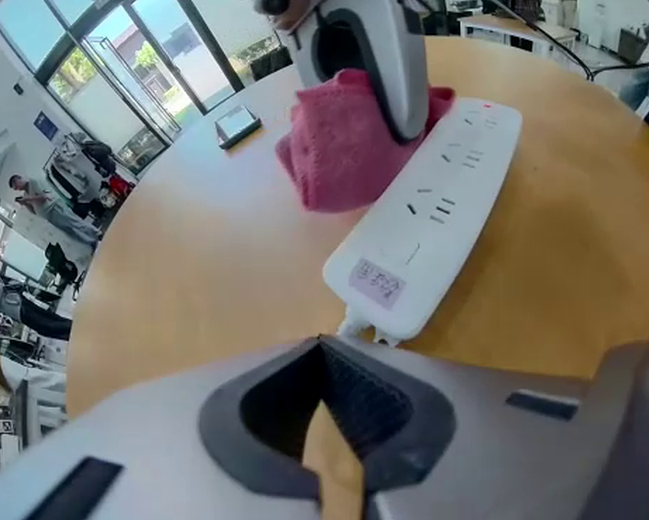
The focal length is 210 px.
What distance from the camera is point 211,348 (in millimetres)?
146

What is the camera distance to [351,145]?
0.095 metres

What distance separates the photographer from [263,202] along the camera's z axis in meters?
0.196

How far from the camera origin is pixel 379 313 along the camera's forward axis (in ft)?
0.283

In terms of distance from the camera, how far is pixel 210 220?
0.704 feet

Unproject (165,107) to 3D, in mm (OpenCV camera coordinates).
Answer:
(-2769, -2553, 2562)

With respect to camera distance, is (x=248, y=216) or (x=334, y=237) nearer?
(x=334, y=237)

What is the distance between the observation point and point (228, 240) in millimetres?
190

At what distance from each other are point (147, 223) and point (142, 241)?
4.1 centimetres

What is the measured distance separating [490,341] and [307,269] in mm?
118

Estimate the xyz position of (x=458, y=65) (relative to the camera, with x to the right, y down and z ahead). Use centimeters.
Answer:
(19.6, -27.0, 20.0)

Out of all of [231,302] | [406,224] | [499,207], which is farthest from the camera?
[231,302]

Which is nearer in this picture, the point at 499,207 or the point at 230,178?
the point at 499,207

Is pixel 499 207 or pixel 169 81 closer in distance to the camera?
pixel 499 207

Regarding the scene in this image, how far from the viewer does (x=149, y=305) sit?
0.193 meters

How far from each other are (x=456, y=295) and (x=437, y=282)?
0.039m

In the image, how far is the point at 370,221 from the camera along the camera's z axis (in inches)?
4.02

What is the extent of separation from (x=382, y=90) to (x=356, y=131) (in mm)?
27

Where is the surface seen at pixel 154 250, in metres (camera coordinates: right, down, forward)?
(-0.224, -0.007, 0.236)

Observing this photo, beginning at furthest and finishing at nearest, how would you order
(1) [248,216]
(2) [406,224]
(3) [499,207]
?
(1) [248,216]
(3) [499,207]
(2) [406,224]

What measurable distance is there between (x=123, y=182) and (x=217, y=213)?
4.257 meters

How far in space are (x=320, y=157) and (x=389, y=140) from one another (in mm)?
41

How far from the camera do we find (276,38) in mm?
2299
